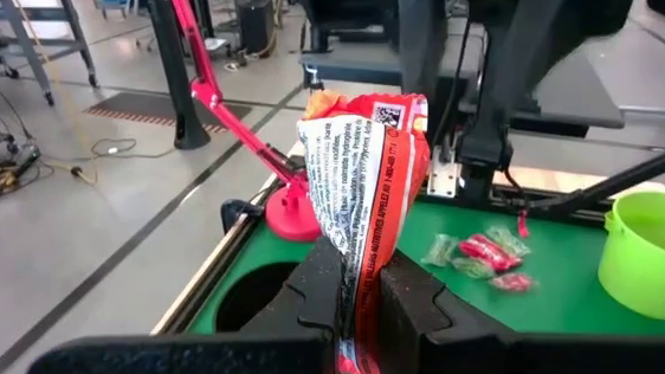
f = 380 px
(1) In this picture, how far from the camera is the point at 408,219?
Solution: 686 mm
(2) How far is the point at 464,163 from me, looking through this camera?
Solution: 680 mm
(3) Between the point at 83,291 and the orange-red wrapped candy at 365,172, which is at greater depth?
Solution: the point at 83,291
(4) What's nearer the camera in this picture, the point at 336,129 or the point at 279,227?
Solution: the point at 336,129
(5) Find the distance between the point at 266,120 and the camera.
Solution: 3128 mm
